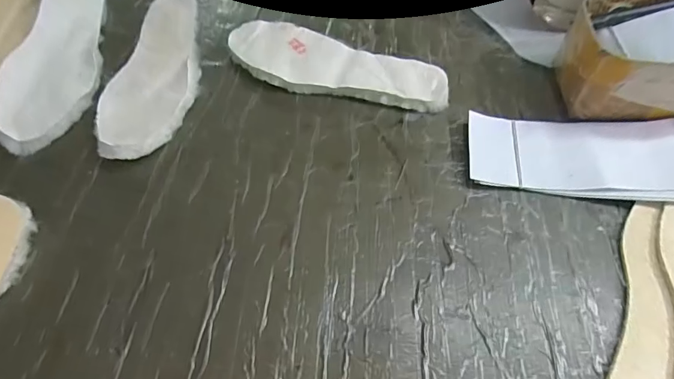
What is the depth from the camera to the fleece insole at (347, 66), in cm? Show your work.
Edge pixels: (228, 39), (448, 104)
Physical size across the line of sight: about 28.0 cm
Size in pixels = sqrt((448 - 228)^2 + (104 - 39)^2) = 229 px
Focal length: about 430 px
Distance = focal length * physical size / size in pixels = 430 * 28.0 / 229 = 52.6 cm
